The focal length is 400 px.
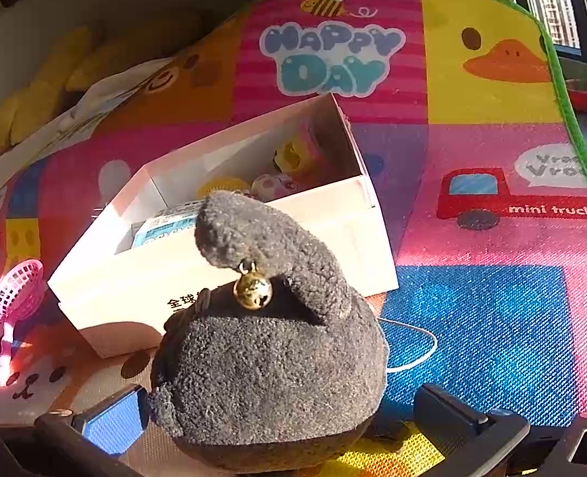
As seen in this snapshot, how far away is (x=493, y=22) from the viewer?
1.175 ft

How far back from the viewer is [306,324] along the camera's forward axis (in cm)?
10.1

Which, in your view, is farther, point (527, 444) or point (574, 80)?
point (574, 80)

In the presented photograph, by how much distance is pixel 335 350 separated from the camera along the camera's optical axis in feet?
0.33

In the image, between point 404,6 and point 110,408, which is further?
point 404,6

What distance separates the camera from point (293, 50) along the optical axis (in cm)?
39.3

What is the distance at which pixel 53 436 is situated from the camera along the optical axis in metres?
0.07

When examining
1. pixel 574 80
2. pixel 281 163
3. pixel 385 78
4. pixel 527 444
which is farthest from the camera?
pixel 574 80

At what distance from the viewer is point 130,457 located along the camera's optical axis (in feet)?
0.55

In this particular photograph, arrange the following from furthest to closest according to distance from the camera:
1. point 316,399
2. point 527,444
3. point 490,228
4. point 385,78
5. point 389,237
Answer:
1. point 385,78
2. point 389,237
3. point 490,228
4. point 316,399
5. point 527,444

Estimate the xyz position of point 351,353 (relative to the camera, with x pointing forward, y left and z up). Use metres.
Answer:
(0.102, -0.015, -0.030)

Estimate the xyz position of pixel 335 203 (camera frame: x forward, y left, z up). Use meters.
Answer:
(0.187, -0.019, 0.016)

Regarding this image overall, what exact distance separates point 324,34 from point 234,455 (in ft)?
1.32

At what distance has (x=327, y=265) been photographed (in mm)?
91

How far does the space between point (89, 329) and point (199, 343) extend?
163 millimetres

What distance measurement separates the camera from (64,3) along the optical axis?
40.06 inches

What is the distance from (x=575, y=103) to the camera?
5.338 feet

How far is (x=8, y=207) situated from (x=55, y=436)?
599mm

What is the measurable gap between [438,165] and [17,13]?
4.826 ft

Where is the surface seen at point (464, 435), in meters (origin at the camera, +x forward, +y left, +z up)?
(0.086, -0.043, -0.047)

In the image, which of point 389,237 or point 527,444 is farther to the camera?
point 389,237

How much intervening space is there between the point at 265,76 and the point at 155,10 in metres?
0.94

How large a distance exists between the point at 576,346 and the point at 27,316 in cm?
45.7
